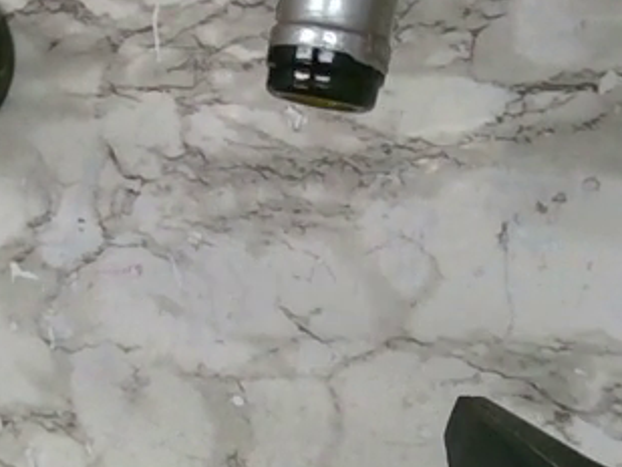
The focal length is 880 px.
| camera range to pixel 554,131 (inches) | 13.3 |
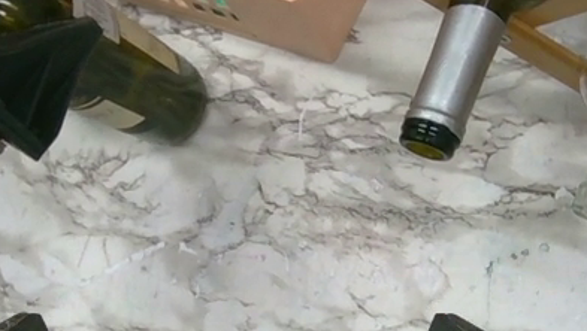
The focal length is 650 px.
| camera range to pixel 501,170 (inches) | 17.5 |
